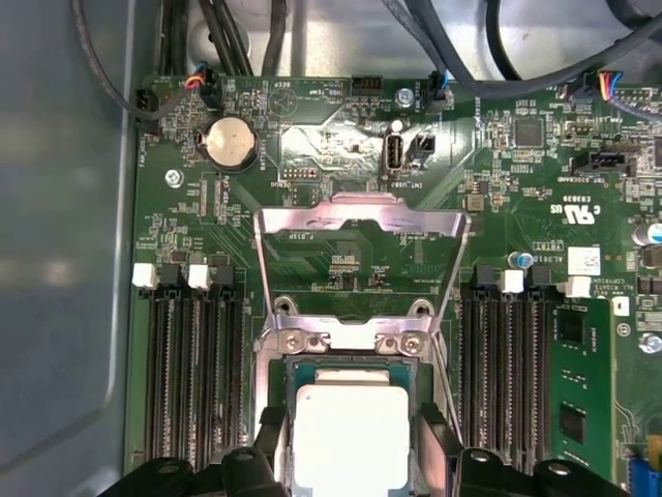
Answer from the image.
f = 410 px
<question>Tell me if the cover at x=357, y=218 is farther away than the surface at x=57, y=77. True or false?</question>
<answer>True.</answer>
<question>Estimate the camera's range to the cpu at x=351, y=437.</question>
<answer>15.1 cm.</answer>
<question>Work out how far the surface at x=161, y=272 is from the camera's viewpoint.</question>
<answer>15.1 cm.</answer>
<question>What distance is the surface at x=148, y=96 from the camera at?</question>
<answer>16.1 cm.</answer>
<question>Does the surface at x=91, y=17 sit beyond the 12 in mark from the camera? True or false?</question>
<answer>False.</answer>
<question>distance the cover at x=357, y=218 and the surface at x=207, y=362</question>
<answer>8.3 cm.</answer>
